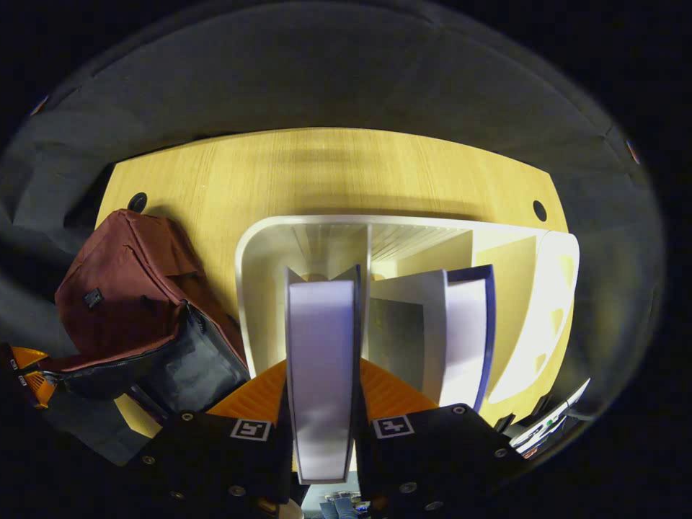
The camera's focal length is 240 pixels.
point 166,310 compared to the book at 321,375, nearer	The book at 321,375.
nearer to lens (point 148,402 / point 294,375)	Point 294,375.
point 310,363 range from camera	10.0 cm.
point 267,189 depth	33.2 cm.
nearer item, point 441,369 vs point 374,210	Point 441,369.
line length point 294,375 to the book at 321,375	1.3 cm.
